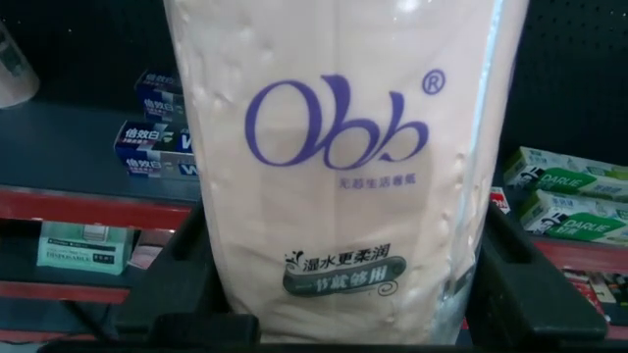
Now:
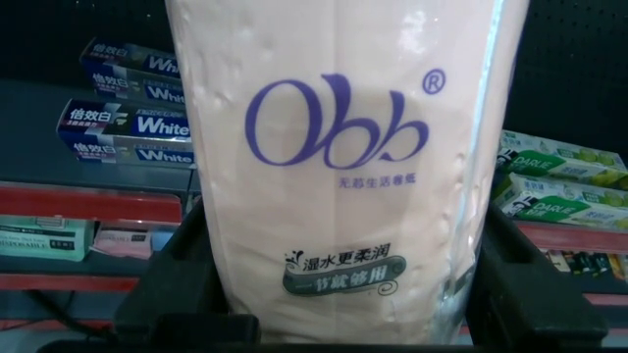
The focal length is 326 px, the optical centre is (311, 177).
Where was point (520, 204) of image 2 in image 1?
[549, 221]
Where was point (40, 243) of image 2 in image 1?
[85, 257]
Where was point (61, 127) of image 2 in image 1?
[117, 144]
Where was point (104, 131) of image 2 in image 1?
[153, 148]
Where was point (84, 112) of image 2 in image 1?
[137, 131]
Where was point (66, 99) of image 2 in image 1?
[122, 121]
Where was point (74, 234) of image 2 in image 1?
[114, 249]
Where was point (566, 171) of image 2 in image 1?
[598, 189]
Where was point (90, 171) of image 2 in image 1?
[137, 184]
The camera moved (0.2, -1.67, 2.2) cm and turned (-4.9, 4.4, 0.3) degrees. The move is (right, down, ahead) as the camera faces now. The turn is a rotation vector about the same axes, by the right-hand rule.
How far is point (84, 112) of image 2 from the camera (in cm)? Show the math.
In image 1: (137, 131)
Lens distortion: small
Corrected for the turn = (137, 131) rotated by (4.9, -4.4, -0.3) degrees = (100, 100)
Shift in x = 100 − 84 = 16 px
Pixels from centre = 100 − 311 = -211 px
Depth = (focal length × move right − pixels from centre × move ahead) / shift = (326 × 0.2 − (-211) × 2.2) / 16 = (65.2 − (-464.2)) / 16 = 529.4 / 16 = 33.1 cm
